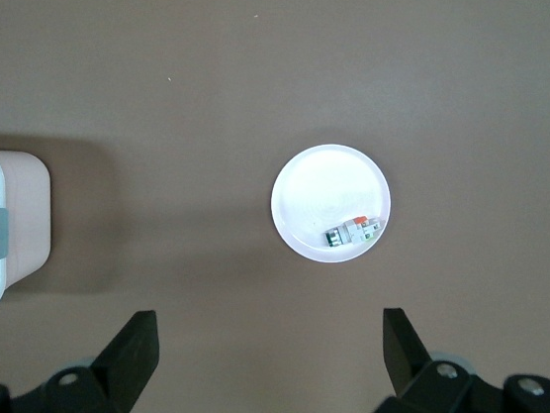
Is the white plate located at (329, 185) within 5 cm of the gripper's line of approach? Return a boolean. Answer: false
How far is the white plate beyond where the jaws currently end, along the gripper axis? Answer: approximately 44.1 cm
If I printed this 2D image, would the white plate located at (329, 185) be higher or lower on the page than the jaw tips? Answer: higher
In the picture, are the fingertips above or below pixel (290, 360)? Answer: above
